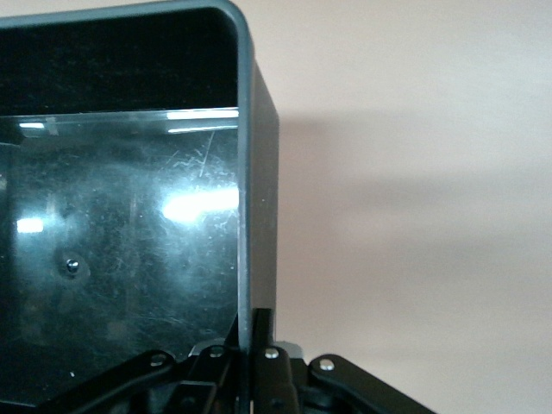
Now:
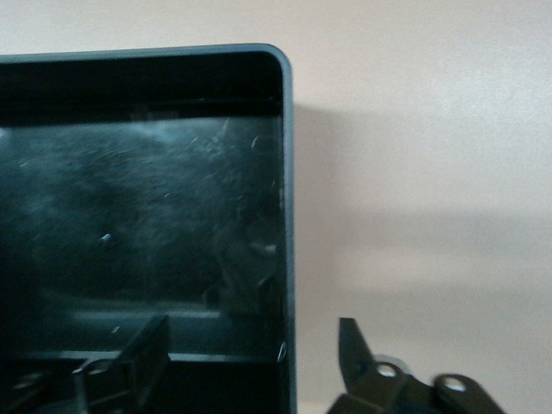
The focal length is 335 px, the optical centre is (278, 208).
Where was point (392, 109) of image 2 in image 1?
out of view
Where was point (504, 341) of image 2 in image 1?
out of view
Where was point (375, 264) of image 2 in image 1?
out of view
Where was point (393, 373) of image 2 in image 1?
on the gripper
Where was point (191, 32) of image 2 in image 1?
[435, 136]
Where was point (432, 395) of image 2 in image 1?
on the gripper
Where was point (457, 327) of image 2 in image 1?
out of view
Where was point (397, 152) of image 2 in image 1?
out of view
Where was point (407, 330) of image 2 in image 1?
out of view
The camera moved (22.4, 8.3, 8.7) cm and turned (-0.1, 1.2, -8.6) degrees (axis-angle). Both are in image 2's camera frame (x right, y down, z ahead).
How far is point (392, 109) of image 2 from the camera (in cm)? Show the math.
Same point in image 1: out of view, so can't triangulate
Depth by eye: about 25.0 cm
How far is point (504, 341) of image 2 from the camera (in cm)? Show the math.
Same point in image 1: out of view, so can't triangulate
Depth by eye: about 27.5 cm
